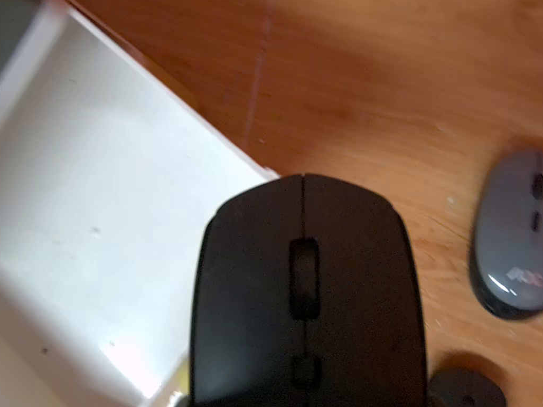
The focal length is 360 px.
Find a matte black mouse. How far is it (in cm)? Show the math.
Location: (309, 368)
Opposite edges: (191, 356), (425, 356)
Size in pixels = 425 - 191 = 234 px
Actual size ≈ 5.5 cm
Depth = focal length × actual size / size in pixels = 360 × 5.5 / 234 = 8.5 cm
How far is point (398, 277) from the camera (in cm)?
8.7
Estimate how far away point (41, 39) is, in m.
0.160
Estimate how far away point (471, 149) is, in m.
0.262
